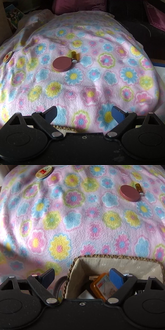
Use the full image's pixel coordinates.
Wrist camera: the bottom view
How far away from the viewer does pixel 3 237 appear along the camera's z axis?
0.264 m

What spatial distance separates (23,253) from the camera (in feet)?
0.884

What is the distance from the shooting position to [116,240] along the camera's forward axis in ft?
0.798

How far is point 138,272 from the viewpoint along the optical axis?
0.823ft

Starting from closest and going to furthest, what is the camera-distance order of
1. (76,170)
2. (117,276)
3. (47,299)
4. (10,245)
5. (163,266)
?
(47,299) < (117,276) < (163,266) < (10,245) < (76,170)

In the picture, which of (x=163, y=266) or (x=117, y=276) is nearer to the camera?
(x=117, y=276)

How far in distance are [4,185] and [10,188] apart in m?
0.110

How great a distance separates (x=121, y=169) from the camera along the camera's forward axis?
0.323 metres

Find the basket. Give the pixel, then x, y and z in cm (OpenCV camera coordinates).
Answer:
(117, 262), at (8.1, 3.7, 23.4)

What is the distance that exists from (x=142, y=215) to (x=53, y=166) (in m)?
0.396

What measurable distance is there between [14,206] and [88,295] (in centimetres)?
36.0

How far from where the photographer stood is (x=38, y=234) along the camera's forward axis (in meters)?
0.251

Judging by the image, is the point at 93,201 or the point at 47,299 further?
the point at 93,201

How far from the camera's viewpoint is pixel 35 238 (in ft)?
0.826

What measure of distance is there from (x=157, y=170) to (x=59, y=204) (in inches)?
21.58

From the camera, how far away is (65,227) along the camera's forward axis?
9.86 inches

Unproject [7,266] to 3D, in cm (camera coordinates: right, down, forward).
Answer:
(-16.7, 4.2, 18.6)

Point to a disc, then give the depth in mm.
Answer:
[129,192], 291 mm

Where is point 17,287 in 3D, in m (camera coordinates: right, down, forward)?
(-0.053, 0.034, 0.070)
